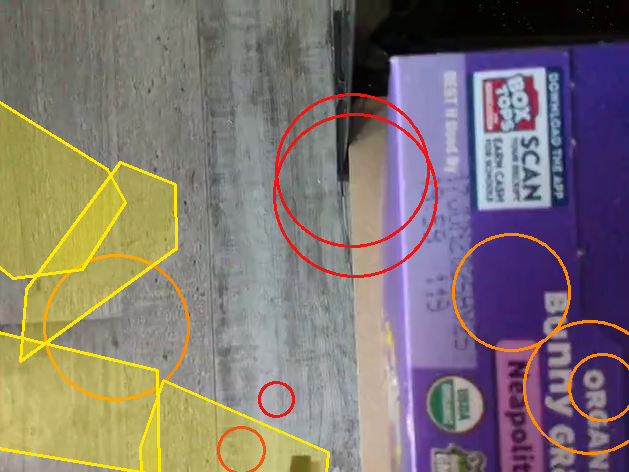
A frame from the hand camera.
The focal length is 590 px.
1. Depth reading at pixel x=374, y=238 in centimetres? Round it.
roughly 31 centimeters
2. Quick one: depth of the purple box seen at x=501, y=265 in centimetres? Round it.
roughly 11 centimeters
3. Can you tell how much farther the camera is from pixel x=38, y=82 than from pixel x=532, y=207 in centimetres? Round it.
roughly 28 centimeters
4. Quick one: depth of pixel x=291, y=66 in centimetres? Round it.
roughly 39 centimeters
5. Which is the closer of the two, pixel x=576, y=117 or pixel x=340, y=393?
pixel x=576, y=117
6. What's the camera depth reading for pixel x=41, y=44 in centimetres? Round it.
roughly 39 centimeters
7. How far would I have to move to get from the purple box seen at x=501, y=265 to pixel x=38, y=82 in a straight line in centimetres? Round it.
roughly 37 centimeters
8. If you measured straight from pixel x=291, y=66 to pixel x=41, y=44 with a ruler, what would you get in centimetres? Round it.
roughly 16 centimeters
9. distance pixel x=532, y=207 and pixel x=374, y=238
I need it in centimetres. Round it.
roughly 20 centimeters
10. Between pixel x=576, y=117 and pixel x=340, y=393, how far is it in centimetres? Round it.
roughly 30 centimeters
